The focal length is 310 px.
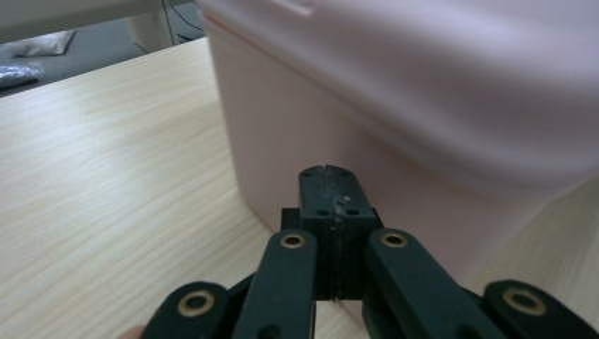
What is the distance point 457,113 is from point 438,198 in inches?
1.00

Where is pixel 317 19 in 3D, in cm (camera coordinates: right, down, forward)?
(0.5, -4.1, 8.3)

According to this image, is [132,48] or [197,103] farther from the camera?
[132,48]

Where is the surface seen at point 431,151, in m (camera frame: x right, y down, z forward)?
(0.032, -0.004, 0.073)

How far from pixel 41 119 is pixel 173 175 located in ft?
0.520

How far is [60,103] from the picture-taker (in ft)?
1.000

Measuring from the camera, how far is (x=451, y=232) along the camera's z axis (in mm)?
86

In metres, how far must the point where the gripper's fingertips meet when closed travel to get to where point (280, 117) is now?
0.039

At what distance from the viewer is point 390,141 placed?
83 mm

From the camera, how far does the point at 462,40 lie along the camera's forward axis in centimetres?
6.1

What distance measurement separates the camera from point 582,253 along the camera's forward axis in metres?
0.201

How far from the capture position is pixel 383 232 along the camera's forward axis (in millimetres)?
75

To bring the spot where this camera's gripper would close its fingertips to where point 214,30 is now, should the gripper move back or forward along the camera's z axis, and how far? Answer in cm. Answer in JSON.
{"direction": "forward", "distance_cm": 2.6}

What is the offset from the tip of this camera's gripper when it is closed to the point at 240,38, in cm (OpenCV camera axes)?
(-3.3, -5.9, 0.7)

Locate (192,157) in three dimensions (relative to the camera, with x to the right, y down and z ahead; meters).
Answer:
(-0.089, -0.011, 0.256)

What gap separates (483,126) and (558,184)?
20 millimetres

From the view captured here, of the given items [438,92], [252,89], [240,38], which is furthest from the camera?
[252,89]

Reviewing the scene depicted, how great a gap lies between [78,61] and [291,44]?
2116mm

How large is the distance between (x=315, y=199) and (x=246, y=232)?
0.129 metres

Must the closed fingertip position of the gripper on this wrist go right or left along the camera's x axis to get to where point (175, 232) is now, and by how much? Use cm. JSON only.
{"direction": "left", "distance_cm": 9.1}

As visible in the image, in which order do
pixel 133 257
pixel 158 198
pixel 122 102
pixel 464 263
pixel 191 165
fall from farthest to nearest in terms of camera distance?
1. pixel 122 102
2. pixel 191 165
3. pixel 158 198
4. pixel 133 257
5. pixel 464 263

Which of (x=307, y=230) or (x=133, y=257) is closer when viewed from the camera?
(x=307, y=230)

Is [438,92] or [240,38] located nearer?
[438,92]

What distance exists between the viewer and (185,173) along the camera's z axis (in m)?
0.243

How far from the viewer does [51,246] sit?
0.193 meters

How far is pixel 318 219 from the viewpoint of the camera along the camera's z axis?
7.9cm

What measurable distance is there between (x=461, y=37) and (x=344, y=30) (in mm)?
29
